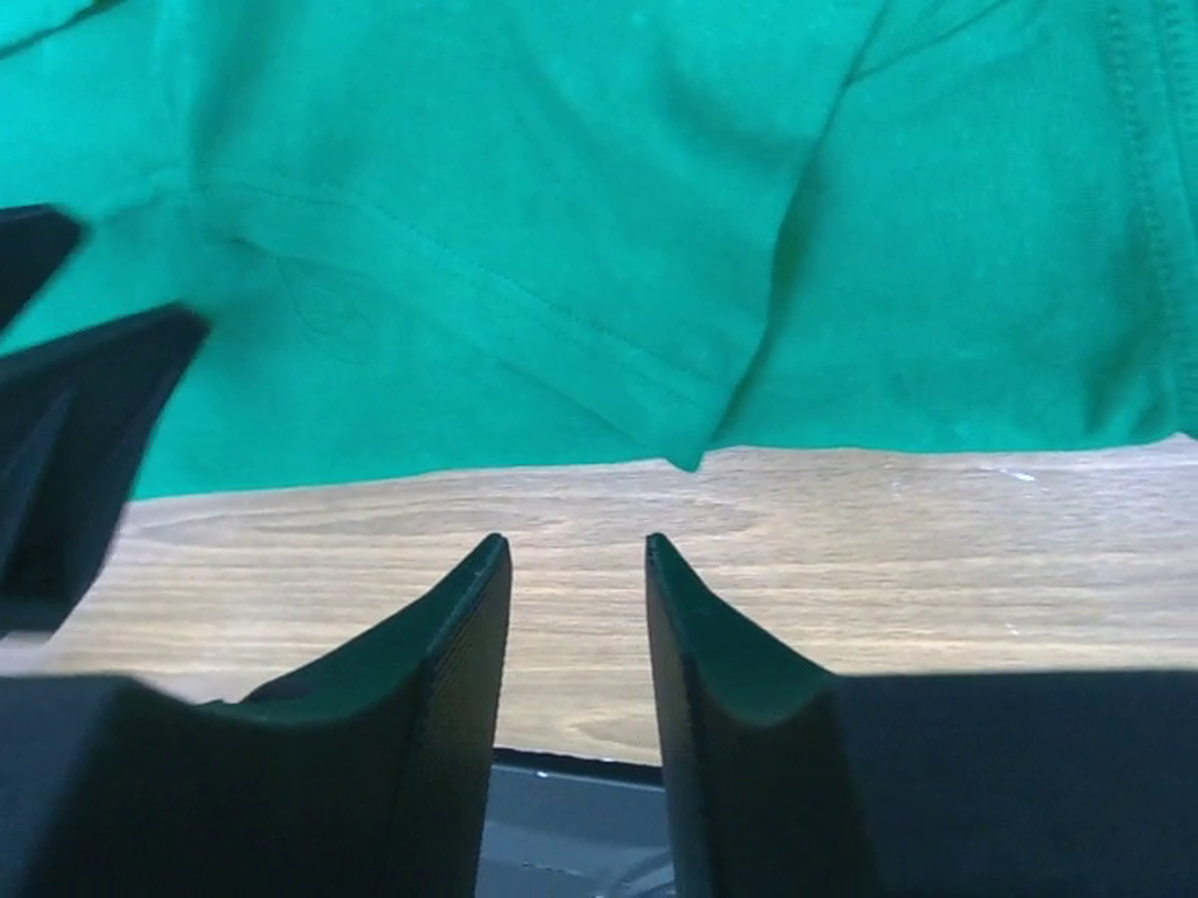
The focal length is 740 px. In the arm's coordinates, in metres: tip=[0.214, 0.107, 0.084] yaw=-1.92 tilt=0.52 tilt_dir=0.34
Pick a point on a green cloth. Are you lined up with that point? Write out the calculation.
Green cloth: at (476, 232)
Going straight down, the gripper lands at: (667, 414)
Error right in the image ≈ -0.055 m
Error up in the image ≈ 0.048 m
Image right, in the arm's axes = (cos(yaw), sin(yaw)) = (cos(-1.92), sin(-1.92)) = (-0.342, -0.940)
Image up, in the arm's axes = (-sin(yaw), cos(yaw)) = (0.940, -0.342)
Move = error right * image right + error up * image up = -0.055 * (-0.342, -0.940) + 0.048 * (0.940, -0.342) = (0.064, 0.035) m
Target = tip + move = (0.214, 0.107) + (0.064, 0.035) = (0.278, 0.142) m
Length of the move = sqrt(0.064^2 + 0.035^2) = 0.073 m
Lined up (within 0.02 m)? 0.073 >= 0.02, so no
